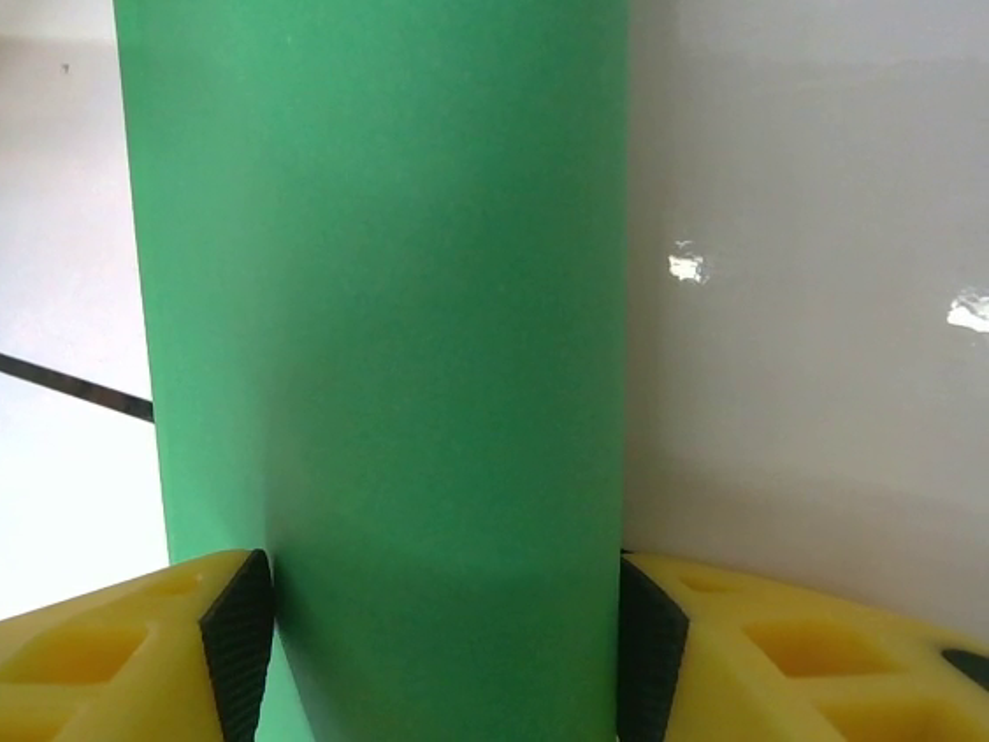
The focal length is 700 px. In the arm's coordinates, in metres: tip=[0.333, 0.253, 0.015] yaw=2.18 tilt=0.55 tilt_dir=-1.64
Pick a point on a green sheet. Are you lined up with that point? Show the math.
Green sheet: at (375, 87)
Spot straight below the gripper: (441, 583)
Gap right in the image ≈ 0.005 m (as if seen from straight overhead; perspective puts the point's pixel left of the landing spot)
Gap up in the image ≈ 0.060 m
Image right, in the arm's axes = (cos(yaw), sin(yaw)) = (cos(2.18), sin(2.18)) = (-0.572, 0.820)
Image up, in the arm's axes = (-sin(yaw), cos(yaw)) = (-0.820, -0.572)
Move = gap right × image right + gap up × image up = 0.005 × (-0.572, 0.820) + 0.060 × (-0.820, -0.572) = (-0.052, -0.030) m
Goal = tip + move = (0.333, 0.253) + (-0.052, -0.030) = (0.281, 0.223) m
Length of the move = √((-0.052)² + (-0.030)²) = 0.060 m
Lined up (within 0.02 m)? 0.060 ≥ 0.02, so no
